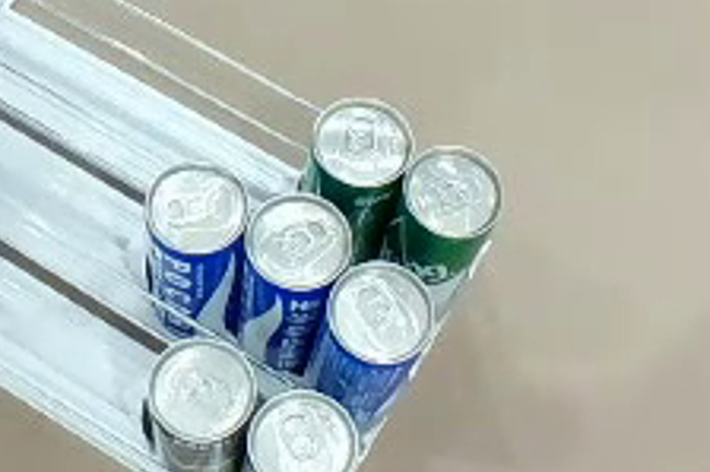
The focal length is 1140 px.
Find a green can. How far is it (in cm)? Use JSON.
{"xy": [359, 137], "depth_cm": 57.2}
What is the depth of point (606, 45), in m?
0.765
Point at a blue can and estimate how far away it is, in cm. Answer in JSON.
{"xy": [296, 242], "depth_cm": 54.8}
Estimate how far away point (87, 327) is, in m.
0.674
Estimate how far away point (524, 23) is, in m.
0.770
